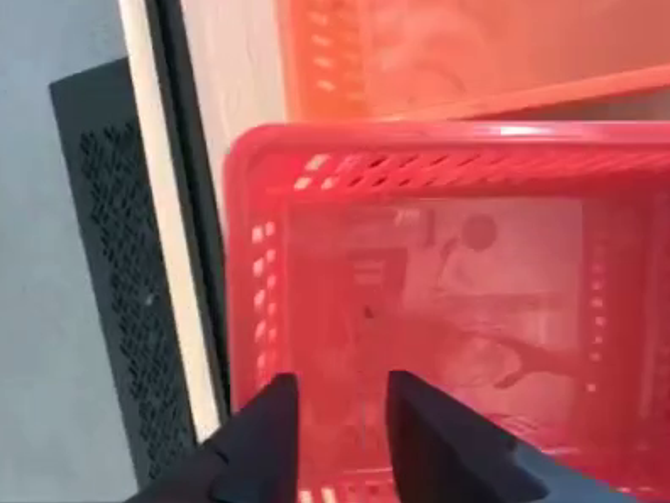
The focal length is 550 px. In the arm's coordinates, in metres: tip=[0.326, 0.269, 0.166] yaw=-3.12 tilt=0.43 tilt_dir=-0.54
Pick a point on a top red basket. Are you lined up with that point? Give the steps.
Top red basket: pixel (538, 346)
Going straight down, the gripper lands at: (409, 326)
Error right in the picture ≈ 0.043 m
Error up in the picture ≈ -0.009 m
Picture right, in the arm's axes = (cos(yaw), sin(yaw)) = (cos(-3.12), sin(-3.12)) = (-1.000, -0.022)
Picture up, in the arm's axes = (-sin(yaw), cos(yaw)) = (0.022, -1.000)
Move = error right × picture right + error up × picture up = 0.043 × (-1.000, -0.022) + (-0.009) × (0.022, -1.000) = (-0.043, 0.008) m
Goal = tip + move = (0.326, 0.269) + (-0.043, 0.008) = (0.283, 0.277) m
Distance to move = √((-0.043)² + 0.008²) = 0.044 m
Lined up (within 0.02 m)? 0.044 ≥ 0.02, so no
